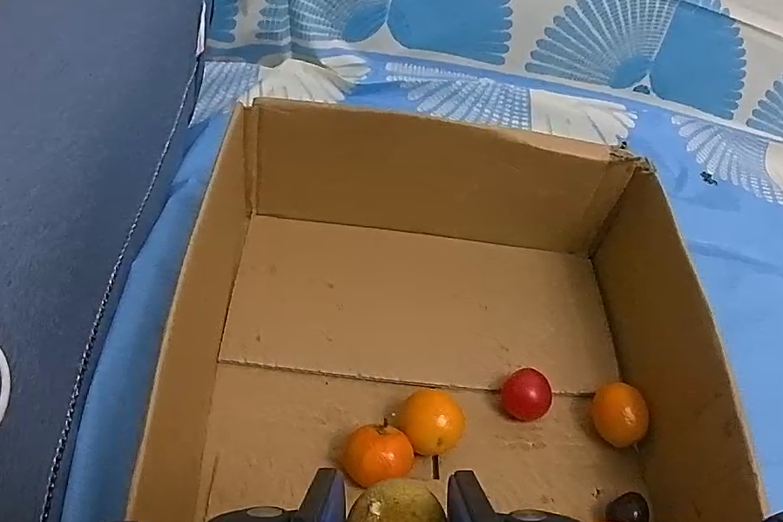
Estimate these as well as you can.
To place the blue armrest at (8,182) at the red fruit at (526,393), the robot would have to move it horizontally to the right in the image.
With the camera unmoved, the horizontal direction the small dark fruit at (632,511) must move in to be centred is left.
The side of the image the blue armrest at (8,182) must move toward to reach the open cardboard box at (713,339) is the right.
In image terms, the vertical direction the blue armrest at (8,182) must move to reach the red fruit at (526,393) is down.
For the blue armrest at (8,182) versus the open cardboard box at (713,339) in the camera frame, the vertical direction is up.
